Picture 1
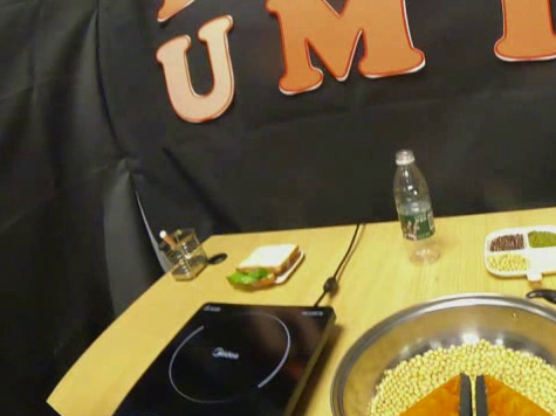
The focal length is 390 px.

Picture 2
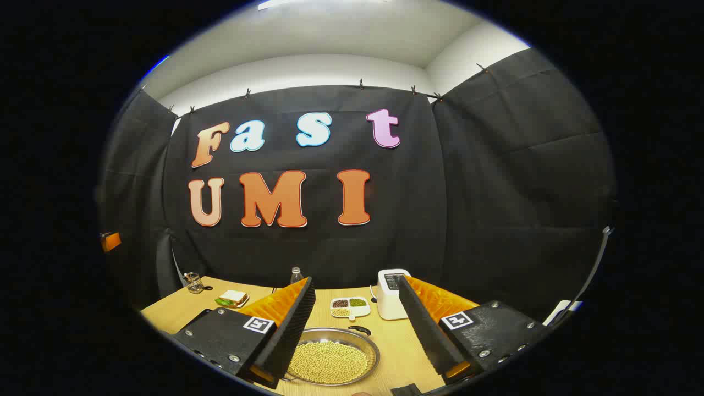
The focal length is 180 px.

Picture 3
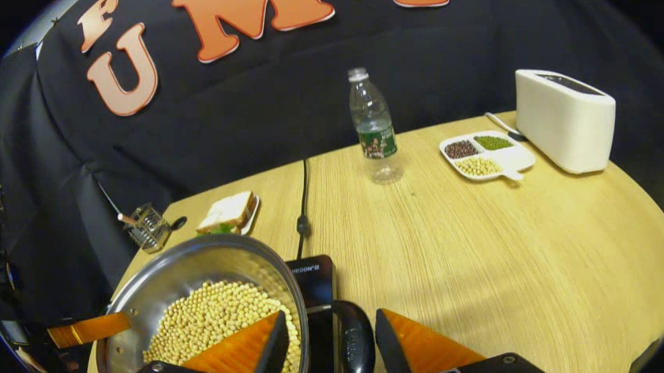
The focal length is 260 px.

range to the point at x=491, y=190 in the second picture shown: 27 inches
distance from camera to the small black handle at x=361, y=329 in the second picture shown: 18 inches
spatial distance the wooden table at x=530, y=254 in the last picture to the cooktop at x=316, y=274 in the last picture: 10 inches
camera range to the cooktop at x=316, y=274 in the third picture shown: 10 inches
